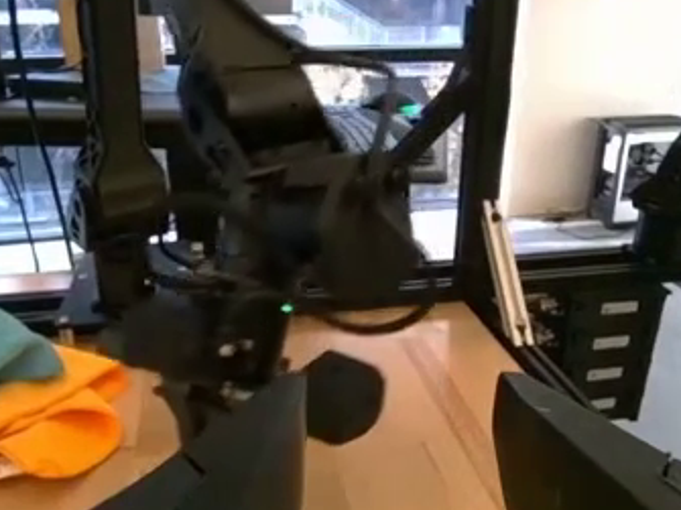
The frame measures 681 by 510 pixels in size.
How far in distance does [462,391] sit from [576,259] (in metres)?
0.300

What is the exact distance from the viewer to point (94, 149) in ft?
1.910

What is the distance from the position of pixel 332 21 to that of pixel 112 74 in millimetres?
2765

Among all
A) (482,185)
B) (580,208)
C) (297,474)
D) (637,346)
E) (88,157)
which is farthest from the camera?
(580,208)

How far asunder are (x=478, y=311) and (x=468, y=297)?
0.028 meters

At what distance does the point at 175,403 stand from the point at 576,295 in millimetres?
510

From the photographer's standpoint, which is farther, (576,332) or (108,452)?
(576,332)

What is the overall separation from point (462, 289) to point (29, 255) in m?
2.808

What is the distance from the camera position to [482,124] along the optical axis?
65.8cm

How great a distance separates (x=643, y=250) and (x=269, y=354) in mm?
571

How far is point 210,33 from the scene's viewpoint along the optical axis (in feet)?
1.295

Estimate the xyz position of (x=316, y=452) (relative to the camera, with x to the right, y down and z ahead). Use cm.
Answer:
(-1.8, 14.5, 47.5)

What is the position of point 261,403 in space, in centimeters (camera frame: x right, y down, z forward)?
(-1.1, 2.1, 9.0)

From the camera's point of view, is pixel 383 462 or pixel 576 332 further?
pixel 576 332

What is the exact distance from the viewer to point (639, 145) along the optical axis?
341.0 cm

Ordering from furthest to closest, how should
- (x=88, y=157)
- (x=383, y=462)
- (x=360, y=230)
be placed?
(x=88, y=157), (x=383, y=462), (x=360, y=230)

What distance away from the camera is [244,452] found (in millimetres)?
73

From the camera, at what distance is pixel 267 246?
14.78 inches

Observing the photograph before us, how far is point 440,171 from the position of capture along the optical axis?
0.956 m

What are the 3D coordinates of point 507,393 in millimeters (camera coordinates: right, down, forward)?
(25, 21, 98)

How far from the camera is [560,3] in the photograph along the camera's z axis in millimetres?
3239

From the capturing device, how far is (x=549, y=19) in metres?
3.268

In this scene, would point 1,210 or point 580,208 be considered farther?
point 580,208
